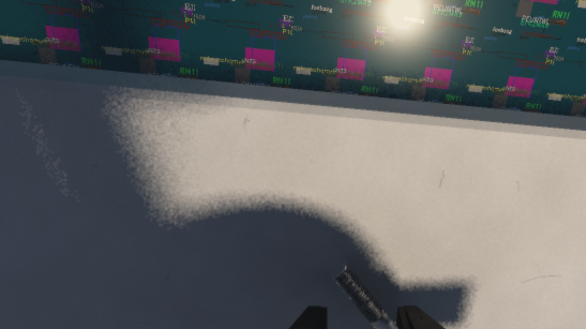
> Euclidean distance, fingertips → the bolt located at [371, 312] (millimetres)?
roughly 4 mm
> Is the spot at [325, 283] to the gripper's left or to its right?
left
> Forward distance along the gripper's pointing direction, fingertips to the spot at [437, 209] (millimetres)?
roughly 5 mm
